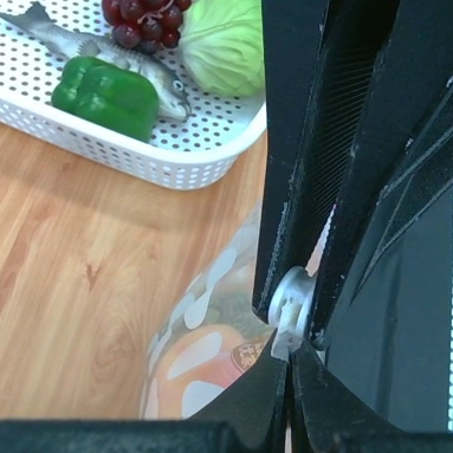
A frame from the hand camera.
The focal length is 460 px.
[request] If the camera rolled a half turn around its lens axis, which side of the image would the grey fish located at x=68, y=43 be on, right or left?
[reply] right
[request] Scanning the image from right to left, is the grey fish located at x=68, y=43 passed before the smooth pale green cabbage located at x=220, y=43?
[reply] no
[request] Numbering the items starting from the image's left edge, which gets number 1, the green pepper located at x=110, y=96 or the smooth pale green cabbage located at x=220, y=43?
[reply] the green pepper
